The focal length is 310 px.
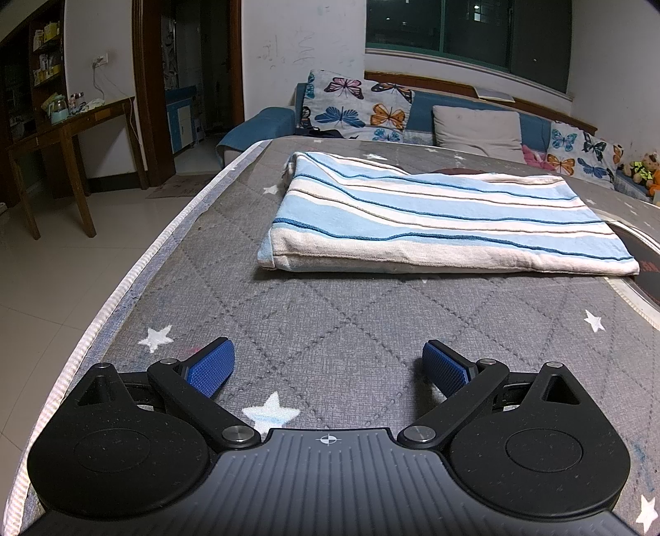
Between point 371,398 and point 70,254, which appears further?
point 70,254

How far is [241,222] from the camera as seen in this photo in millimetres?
280

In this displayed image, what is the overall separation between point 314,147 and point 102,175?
2.642 meters

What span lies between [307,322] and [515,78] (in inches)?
114.71

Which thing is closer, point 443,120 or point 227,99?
point 443,120

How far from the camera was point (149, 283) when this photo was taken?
207mm

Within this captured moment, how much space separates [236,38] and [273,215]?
1998 millimetres

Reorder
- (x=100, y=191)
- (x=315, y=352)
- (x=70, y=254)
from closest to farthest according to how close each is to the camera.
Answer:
(x=315, y=352) → (x=70, y=254) → (x=100, y=191)

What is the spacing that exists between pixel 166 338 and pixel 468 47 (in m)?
3.016

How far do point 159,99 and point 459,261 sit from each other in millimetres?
2639

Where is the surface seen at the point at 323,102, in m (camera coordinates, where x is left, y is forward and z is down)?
(0.030, 1.547, -0.955)

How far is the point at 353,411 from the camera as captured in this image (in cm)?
13.7

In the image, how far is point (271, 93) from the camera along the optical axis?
1.787 m

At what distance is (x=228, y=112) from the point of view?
312.7cm

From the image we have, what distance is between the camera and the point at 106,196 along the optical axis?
7.012 ft

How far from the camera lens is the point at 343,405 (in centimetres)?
13.9

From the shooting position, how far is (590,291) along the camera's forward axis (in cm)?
20.4

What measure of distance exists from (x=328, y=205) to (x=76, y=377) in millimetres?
223

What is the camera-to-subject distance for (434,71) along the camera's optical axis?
198.8cm

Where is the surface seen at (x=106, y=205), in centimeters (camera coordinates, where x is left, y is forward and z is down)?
(178.1, 196.4, -53.5)

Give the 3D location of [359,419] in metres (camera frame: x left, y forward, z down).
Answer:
(-0.014, 0.133, 0.069)

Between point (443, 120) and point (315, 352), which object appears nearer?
point (315, 352)

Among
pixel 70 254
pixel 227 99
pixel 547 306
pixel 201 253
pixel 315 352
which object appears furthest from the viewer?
pixel 227 99
